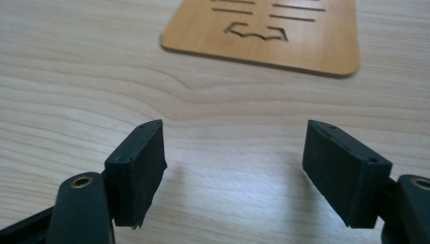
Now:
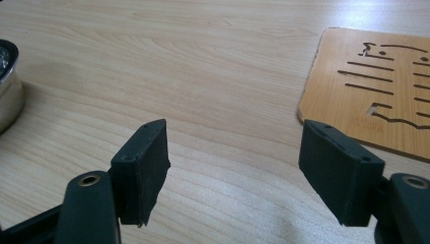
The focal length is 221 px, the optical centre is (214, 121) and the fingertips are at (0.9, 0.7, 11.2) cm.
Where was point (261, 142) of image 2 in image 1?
[119, 69]
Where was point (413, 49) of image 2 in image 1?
out of view
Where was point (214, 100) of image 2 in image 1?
[82, 37]
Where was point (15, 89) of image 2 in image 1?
out of view
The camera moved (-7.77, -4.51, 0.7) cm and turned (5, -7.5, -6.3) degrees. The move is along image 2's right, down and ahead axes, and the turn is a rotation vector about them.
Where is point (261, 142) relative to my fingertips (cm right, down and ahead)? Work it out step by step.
Match in image 1: (119, 69)
Lens distortion: small
With the camera's turn undone = (119, 69) rotated by (-5, 7.5, 6.3) degrees = (158, 83)
Disparity in x = 158 − 261 = -103 px
Pixels from centre = 158 − 214 = -56 px
Depth = (focal length × move right − pixels from centre × move ahead) / disparity = (221 × (-7.77) − (-56) × 0.7) / (-103) = (-1717.17 − (-39.2)) / (-103) = -1677.97 / (-103) = 16.3 cm
Right of the camera = (x − centre x) × depth / focal length = (261 − 214) × 16.3 / 221 = 3.5 cm
Down from the camera = (y − centre y) × depth / focal length = (142 − 121) × 16.3 / 221 = 1.5 cm
From the fingertips = (right, down, depth) − fingertips = (3.5, 1.5, 16.3) − (0.9, 0.7, 11.2) = (2.6, 0.8, 5.1) cm
Would closing now pinch that exact spot? no
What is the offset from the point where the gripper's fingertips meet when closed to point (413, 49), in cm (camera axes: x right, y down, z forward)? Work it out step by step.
Match in image 1: out of view, so can't triangulate
Depth by eye ≈ 20.1 cm
Right of the camera = (x − centre x) × depth / focal length = (413 − 214) × 20.1 / 221 = 18.1 cm
Down from the camera = (y − centre y) × depth / focal length = (49 − 121) × 20.1 / 221 = -6.5 cm
From the fingertips = (right, down, depth) − fingertips = (18.1, -6.5, 20.1) − (0.9, 0.7, 11.2) = (17.2, -7.2, 8.9) cm
Would closing now pinch that exact spot? no
